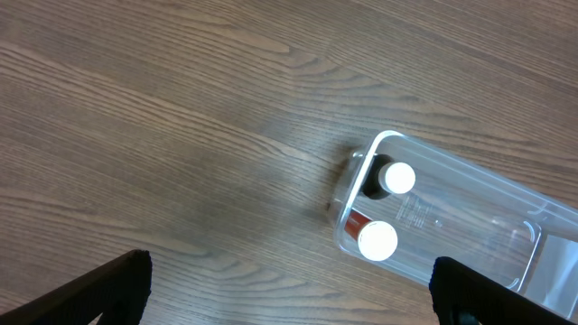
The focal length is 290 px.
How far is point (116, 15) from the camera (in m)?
0.363
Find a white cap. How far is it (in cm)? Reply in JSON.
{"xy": [377, 235], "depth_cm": 24.7}
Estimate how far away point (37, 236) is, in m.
0.355
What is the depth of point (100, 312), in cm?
7.2
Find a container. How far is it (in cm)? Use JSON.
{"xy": [462, 215], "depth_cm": 40.2}
